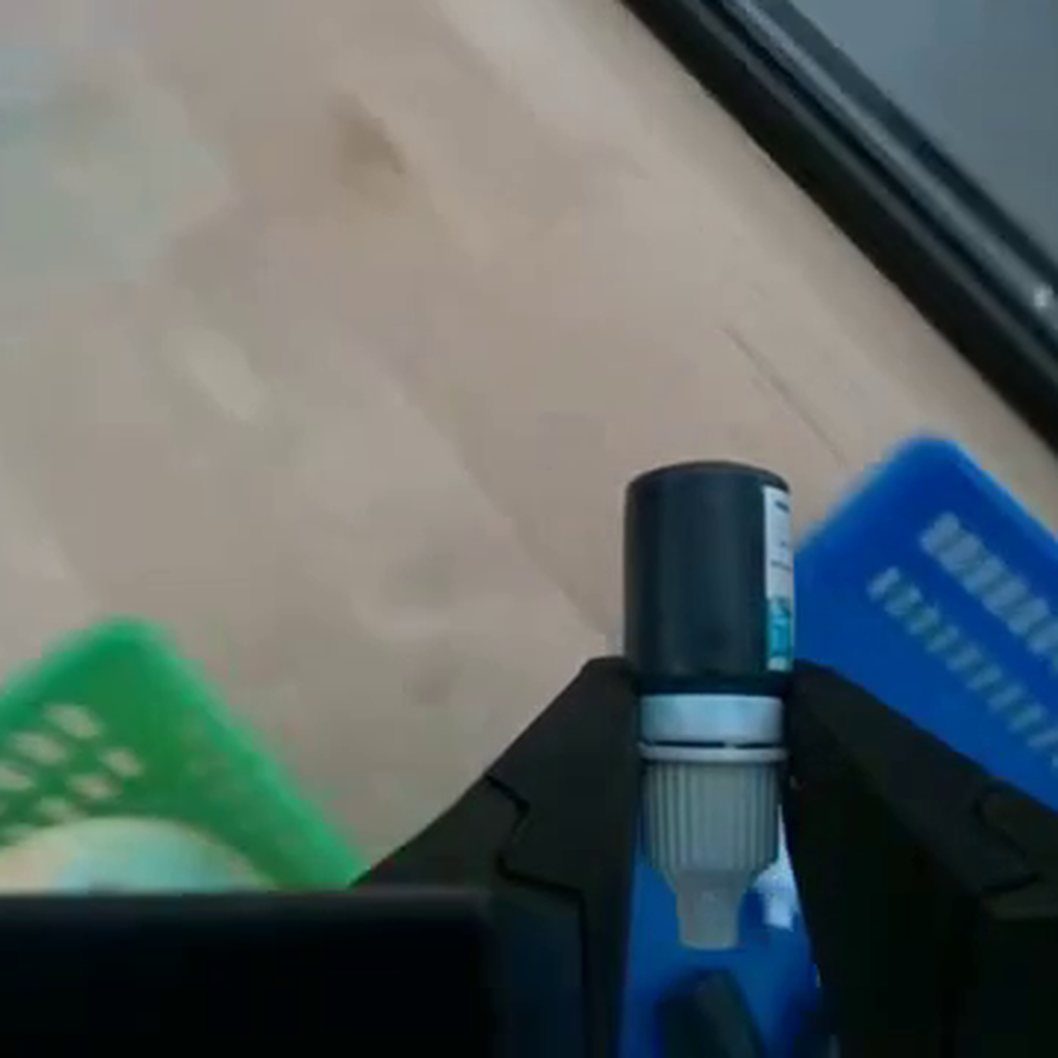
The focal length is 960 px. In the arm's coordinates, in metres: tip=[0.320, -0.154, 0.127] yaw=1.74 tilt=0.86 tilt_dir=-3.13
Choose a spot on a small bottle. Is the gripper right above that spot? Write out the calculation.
Small bottle: pixel (706, 653)
Where the gripper would land: (702, 696)
Offset right in the picture ≈ -0.003 m
Offset up in the picture ≈ 0.000 m
Picture right, in the arm's axes = (cos(yaw), sin(yaw)) = (cos(1.74), sin(1.74)) = (-0.168, 0.986)
Picture up, in the arm's axes = (-sin(yaw), cos(yaw)) = (-0.986, -0.168)
Move = offset right × picture right + offset up × picture up = -0.003 × (-0.168, 0.986) + 0.000 × (-0.986, -0.168) = (0.001, -0.003) m
Target = tip + move = (0.320, -0.154) + (0.001, -0.003) = (0.321, -0.157) m
Distance to move = √(0.001² + (-0.003)²) = 0.003 m
Lined up (within 0.02 m)? 0.003 < 0.02, so yes
